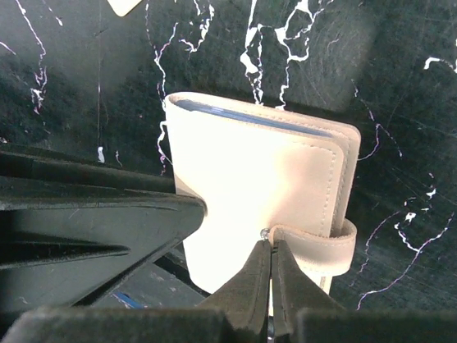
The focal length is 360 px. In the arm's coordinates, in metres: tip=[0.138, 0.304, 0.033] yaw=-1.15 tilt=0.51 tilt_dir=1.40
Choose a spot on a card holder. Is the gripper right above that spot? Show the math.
Card holder: pixel (264, 159)
Where the gripper would land: (290, 218)
Error right in the picture ≈ -0.004 m
Error up in the picture ≈ 0.038 m
Picture right, in the arm's axes = (cos(yaw), sin(yaw)) = (cos(-1.15), sin(-1.15)) = (0.408, -0.913)
Picture up, in the arm's axes = (-sin(yaw), cos(yaw)) = (0.913, 0.408)
Move = error right × picture right + error up × picture up = -0.004 × (0.408, -0.913) + 0.038 × (0.913, 0.408) = (0.033, 0.019) m
New position = tip + move = (0.138, 0.304) + (0.033, 0.019) = (0.171, 0.323) m
Distance to move = √(0.033² + 0.019²) = 0.038 m
Lined up (within 0.02 m)? 0.038 ≥ 0.02, so no
